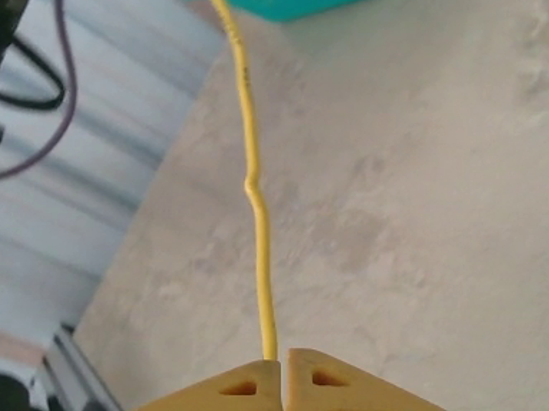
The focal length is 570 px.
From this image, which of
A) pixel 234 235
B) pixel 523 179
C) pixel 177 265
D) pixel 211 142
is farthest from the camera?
pixel 211 142

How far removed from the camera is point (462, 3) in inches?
15.09

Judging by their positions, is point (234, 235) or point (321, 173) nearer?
point (321, 173)

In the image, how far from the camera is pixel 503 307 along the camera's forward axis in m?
0.260

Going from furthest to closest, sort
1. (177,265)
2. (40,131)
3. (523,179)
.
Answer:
1. (40,131)
2. (177,265)
3. (523,179)

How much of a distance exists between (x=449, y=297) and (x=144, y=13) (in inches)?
24.52

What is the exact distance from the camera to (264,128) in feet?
1.767

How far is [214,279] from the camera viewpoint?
0.482 m

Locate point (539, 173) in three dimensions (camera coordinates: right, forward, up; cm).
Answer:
(13.1, 27.6, 1.6)

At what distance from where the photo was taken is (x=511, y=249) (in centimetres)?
27.0

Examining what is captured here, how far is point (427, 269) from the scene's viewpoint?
0.306 metres

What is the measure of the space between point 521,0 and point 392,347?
224 millimetres

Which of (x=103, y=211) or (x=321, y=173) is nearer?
(x=321, y=173)

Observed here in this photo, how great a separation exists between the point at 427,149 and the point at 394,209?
43mm

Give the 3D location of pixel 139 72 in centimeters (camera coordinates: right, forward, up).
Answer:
(-18.3, 76.3, 18.2)

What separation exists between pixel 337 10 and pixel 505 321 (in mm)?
366

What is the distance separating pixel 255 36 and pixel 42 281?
0.410 metres

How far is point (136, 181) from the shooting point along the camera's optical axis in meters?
0.775

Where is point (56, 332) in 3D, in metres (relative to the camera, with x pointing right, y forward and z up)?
(-0.281, 0.738, -0.164)

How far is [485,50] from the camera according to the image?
0.346 m

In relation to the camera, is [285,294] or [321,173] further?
[321,173]

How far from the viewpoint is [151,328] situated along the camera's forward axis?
0.535 m

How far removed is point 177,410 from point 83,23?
73.4 centimetres
